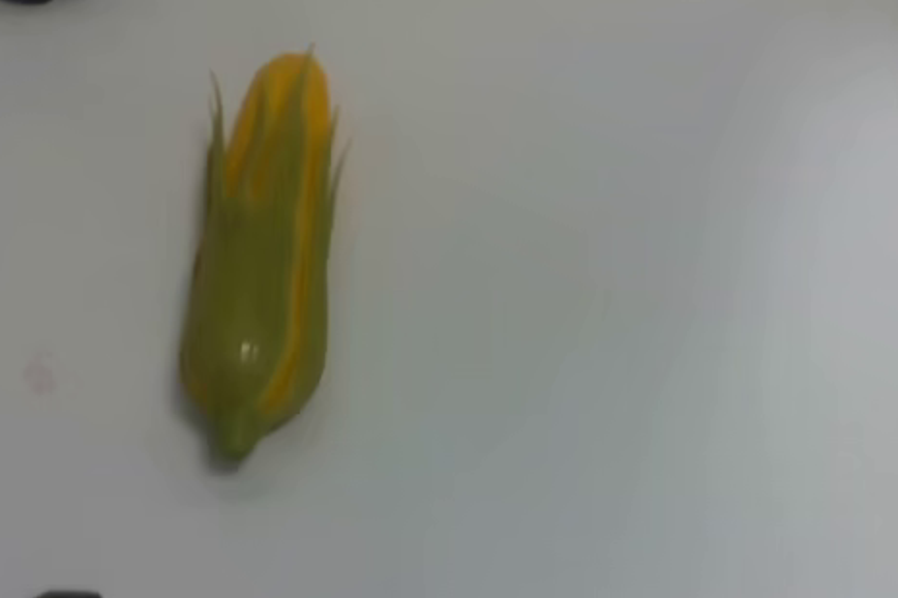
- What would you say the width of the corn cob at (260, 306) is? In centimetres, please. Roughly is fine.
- approximately 5 cm
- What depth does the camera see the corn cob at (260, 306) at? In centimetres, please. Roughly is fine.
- approximately 41 cm
